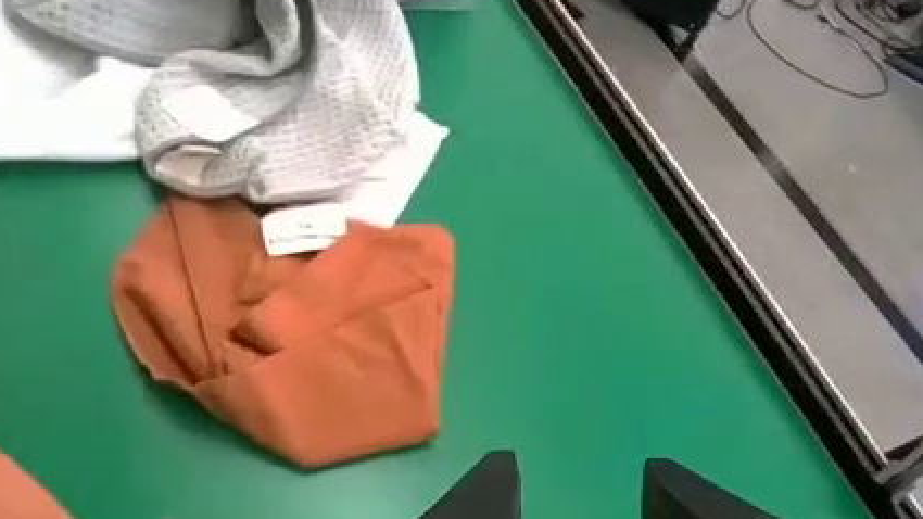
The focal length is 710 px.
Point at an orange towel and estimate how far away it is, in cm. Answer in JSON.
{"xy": [298, 337], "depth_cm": 39.0}
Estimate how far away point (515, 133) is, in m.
0.56
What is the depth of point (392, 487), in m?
0.39
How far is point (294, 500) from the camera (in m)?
0.37
